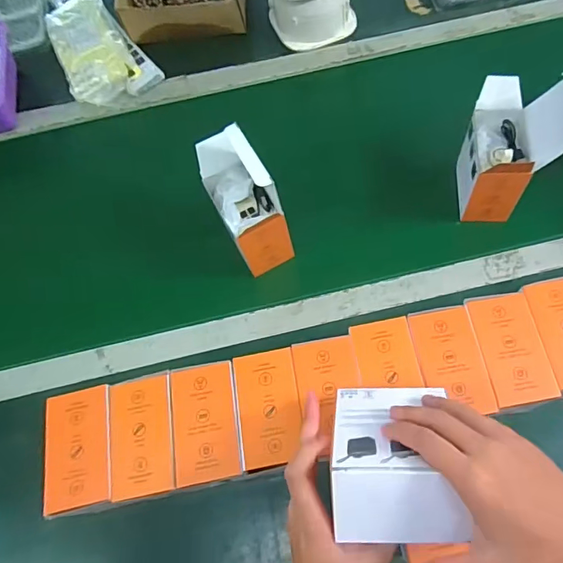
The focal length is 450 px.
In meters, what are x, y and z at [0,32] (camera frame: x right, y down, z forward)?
(-0.449, -0.402, 0.789)

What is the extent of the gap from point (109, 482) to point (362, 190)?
70.1cm

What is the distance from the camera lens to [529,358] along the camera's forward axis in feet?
1.41

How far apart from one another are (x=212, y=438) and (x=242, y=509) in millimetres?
122

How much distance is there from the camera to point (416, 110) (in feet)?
2.79

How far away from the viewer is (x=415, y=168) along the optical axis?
0.89m

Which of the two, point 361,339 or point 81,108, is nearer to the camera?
point 361,339

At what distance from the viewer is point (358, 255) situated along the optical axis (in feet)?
3.18

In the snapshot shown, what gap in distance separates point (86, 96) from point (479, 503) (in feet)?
2.65

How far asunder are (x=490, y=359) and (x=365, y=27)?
25.29 inches

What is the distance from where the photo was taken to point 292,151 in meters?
0.92

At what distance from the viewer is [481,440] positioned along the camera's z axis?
0.29m

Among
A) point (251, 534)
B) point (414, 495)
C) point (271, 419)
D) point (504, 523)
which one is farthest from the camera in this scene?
point (251, 534)

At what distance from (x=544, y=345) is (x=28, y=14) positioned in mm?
1022

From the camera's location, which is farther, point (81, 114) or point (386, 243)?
point (386, 243)

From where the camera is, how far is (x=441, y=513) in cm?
29.6

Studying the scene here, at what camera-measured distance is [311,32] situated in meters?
0.76

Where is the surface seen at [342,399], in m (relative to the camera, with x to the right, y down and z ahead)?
(0.054, 0.102, 0.390)

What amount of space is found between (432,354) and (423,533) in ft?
0.60

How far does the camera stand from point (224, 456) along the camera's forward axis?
44.2 cm

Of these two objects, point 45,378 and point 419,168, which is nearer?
point 45,378

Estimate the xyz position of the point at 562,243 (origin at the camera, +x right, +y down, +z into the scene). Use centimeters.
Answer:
(37.5, -5.1, 57.0)

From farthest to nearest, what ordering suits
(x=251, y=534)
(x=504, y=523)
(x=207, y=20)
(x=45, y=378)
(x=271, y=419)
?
(x=207, y=20) → (x=45, y=378) → (x=251, y=534) → (x=271, y=419) → (x=504, y=523)
